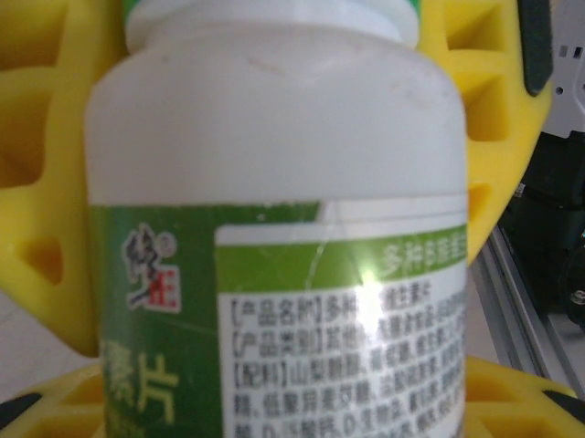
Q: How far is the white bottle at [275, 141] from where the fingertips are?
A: 69 millimeters, roughly.
